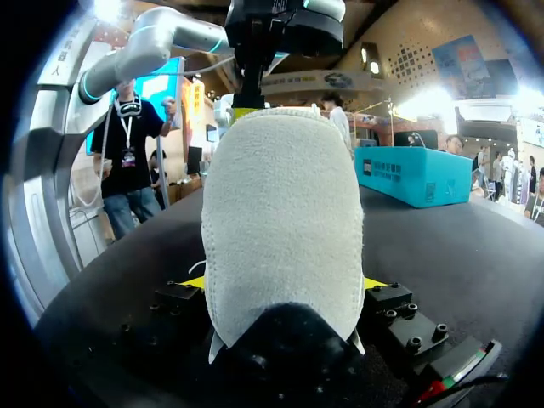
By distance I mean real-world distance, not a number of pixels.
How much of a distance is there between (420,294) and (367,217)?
0.208 m

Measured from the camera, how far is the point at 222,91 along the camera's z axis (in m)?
5.104

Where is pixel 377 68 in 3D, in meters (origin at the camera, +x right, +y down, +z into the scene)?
(3.228, -4.849, 4.077)

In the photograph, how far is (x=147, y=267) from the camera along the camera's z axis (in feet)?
0.562

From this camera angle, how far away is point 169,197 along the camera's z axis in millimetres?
1631

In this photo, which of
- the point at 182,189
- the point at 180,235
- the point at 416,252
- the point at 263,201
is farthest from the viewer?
the point at 182,189

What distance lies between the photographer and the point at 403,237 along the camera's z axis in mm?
221

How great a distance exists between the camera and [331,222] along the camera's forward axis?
59 mm

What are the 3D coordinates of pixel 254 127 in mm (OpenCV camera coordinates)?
(-11, -30, 59)

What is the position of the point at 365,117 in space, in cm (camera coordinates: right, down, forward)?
(292.1, -329.9, 537.2)

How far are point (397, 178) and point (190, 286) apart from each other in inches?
19.22

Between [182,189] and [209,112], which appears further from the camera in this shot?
[209,112]

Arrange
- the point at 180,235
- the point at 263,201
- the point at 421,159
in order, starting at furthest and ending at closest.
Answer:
the point at 421,159
the point at 180,235
the point at 263,201

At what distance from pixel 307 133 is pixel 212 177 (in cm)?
3.8

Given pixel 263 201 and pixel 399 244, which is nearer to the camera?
pixel 263 201

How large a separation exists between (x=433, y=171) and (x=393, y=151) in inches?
5.13

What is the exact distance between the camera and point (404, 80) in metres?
3.738

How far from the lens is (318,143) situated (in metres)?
0.060

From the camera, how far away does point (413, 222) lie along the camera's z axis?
26.6 cm

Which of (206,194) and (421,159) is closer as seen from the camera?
(206,194)

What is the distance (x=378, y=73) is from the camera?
13.761 ft

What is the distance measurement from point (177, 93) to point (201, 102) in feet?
12.922

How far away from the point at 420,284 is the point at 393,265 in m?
0.042
